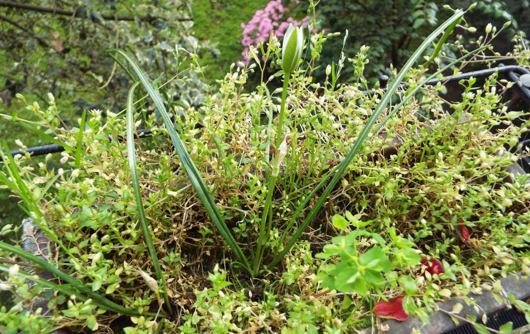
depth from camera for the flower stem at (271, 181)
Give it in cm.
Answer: About 31.0 centimetres from the camera.
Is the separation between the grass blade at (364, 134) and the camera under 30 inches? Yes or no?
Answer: Yes.
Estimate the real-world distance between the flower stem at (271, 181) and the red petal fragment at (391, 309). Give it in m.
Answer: Around 0.109 metres, point to point.
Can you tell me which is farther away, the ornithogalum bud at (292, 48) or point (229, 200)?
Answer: Point (229, 200) is the more distant one.
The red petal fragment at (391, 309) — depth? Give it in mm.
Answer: Looks like 317 millimetres.
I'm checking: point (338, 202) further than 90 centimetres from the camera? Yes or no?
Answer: No.
